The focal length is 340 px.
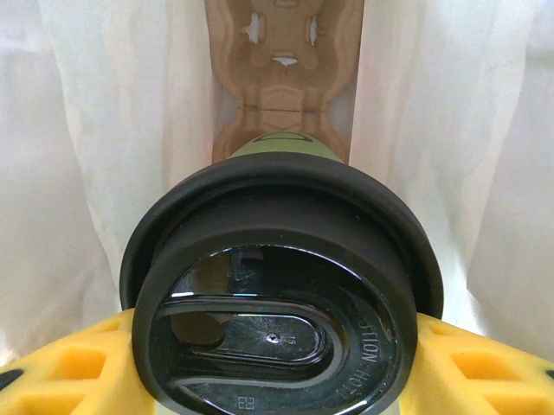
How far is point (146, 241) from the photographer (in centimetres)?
8.8

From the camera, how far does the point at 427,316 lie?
87 millimetres

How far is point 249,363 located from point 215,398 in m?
0.013

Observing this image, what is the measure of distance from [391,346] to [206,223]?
5.2 cm

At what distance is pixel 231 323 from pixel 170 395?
0.079 feet

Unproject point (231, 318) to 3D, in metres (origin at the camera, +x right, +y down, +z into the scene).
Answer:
(-0.012, 0.028, 0.083)

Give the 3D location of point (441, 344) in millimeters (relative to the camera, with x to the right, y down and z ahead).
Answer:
(35, 31, 73)

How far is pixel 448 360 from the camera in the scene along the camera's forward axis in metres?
0.068

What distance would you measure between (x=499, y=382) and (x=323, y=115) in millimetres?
226

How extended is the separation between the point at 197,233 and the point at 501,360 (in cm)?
6.9

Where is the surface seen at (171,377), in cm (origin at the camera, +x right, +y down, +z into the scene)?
(-2.7, 4.3, 8.3)

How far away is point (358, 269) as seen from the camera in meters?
0.070

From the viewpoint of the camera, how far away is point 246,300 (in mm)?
78

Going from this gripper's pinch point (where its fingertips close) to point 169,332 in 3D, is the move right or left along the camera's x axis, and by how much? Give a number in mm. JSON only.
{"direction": "left", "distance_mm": 27}

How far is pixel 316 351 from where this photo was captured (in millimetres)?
85

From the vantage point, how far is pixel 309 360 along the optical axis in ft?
0.284

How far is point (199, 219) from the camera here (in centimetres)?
8.0

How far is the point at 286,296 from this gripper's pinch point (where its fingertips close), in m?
0.021

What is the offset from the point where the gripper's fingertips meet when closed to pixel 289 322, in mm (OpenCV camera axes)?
(2, -7, -11)

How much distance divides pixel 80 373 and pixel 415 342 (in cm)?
7.0

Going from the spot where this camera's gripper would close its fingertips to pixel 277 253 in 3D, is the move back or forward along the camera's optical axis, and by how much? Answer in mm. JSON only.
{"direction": "back", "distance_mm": 19}

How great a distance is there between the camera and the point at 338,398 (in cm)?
8.8
